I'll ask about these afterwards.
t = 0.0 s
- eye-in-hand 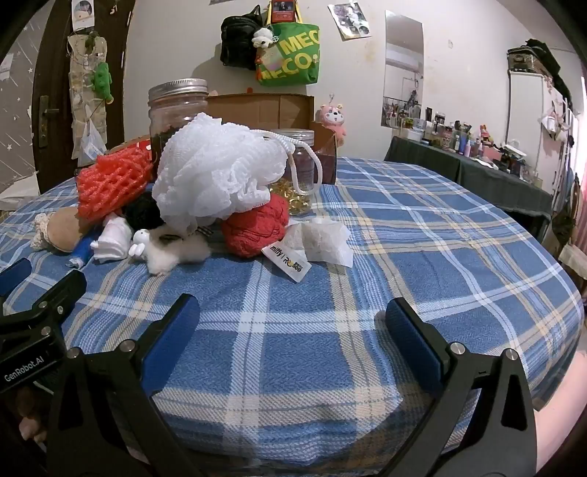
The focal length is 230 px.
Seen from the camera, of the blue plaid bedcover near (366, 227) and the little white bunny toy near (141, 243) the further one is the blue plaid bedcover.
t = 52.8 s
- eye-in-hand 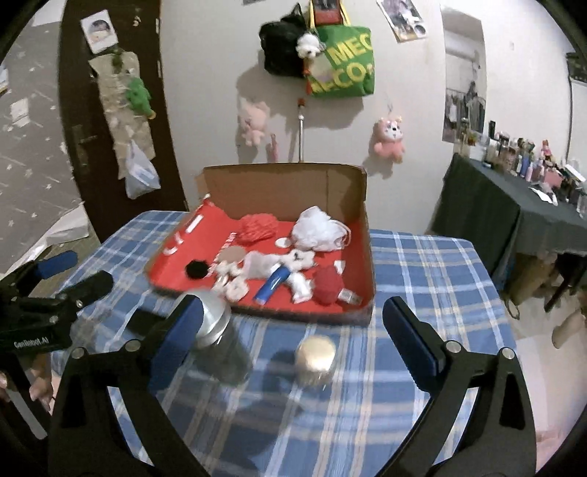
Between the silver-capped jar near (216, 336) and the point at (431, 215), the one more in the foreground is the silver-capped jar near (216, 336).
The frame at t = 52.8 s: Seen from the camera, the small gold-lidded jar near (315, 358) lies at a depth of nineteen centimetres.
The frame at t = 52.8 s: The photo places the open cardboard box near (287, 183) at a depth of forty-seven centimetres.
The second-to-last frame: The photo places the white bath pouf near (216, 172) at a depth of eleven centimetres.
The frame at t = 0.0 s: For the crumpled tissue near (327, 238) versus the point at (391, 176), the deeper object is the point at (391, 176).
